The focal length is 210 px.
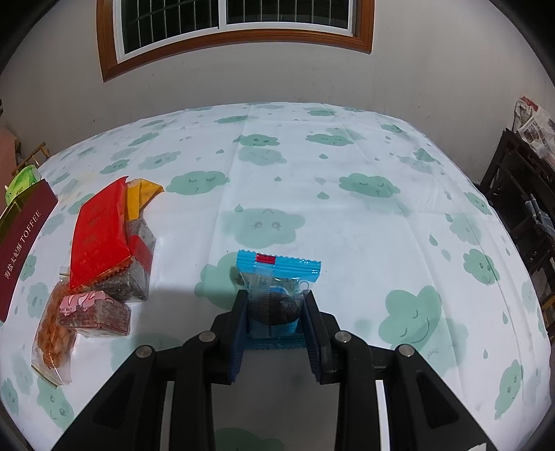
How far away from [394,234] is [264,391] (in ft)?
0.517

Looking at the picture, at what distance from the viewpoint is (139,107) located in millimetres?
894

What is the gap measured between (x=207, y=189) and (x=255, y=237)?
83 millimetres

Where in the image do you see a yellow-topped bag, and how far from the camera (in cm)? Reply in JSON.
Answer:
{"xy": [140, 222], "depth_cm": 13.9}

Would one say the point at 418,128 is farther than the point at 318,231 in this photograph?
Yes

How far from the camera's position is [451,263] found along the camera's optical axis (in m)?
0.143

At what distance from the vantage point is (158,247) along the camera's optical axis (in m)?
0.157

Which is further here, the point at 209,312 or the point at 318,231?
the point at 318,231

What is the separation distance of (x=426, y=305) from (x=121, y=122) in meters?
1.561

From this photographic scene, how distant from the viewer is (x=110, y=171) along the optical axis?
9.96 inches

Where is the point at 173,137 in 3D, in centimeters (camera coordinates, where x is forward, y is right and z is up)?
(31.3, -17.4, 18.0)

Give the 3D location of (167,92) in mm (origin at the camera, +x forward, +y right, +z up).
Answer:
(861, -587, 819)

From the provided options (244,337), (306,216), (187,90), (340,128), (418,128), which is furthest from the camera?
(418,128)

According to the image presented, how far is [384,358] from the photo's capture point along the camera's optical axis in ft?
0.212

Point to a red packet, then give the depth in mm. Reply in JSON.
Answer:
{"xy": [100, 232], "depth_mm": 114}

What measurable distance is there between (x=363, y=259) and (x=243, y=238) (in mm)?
92

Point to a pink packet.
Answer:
(93, 308)

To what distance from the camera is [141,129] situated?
1.231 ft

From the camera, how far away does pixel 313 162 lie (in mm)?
239

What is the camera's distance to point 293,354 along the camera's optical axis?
0.354 ft
